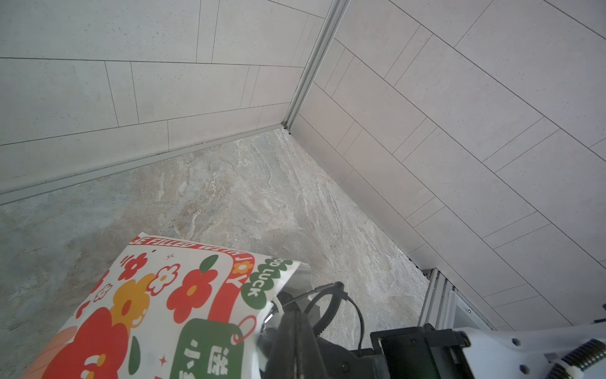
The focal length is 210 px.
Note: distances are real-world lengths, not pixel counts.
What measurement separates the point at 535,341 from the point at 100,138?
67.3 centimetres

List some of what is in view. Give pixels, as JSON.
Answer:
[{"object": "printed panel", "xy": [164, 295]}]

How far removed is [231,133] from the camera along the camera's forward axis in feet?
2.260

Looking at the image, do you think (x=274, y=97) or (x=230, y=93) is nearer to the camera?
(x=230, y=93)

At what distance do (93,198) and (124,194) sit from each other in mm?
46

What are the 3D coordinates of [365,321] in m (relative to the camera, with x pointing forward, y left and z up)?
(0.502, -0.171, -0.266)

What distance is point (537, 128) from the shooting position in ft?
1.550

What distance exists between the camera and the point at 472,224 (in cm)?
61.8

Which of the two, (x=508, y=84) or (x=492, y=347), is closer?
(x=492, y=347)

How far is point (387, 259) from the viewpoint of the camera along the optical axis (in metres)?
0.653

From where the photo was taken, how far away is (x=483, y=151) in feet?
1.782

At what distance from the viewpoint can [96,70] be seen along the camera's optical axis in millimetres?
338

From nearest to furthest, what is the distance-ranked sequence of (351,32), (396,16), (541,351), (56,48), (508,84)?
(541,351), (56,48), (508,84), (396,16), (351,32)

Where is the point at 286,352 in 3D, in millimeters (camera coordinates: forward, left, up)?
(70, 3, -47)

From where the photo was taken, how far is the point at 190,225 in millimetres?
449

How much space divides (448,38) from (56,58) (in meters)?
0.755

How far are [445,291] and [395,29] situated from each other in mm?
743

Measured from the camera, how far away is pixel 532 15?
426 millimetres
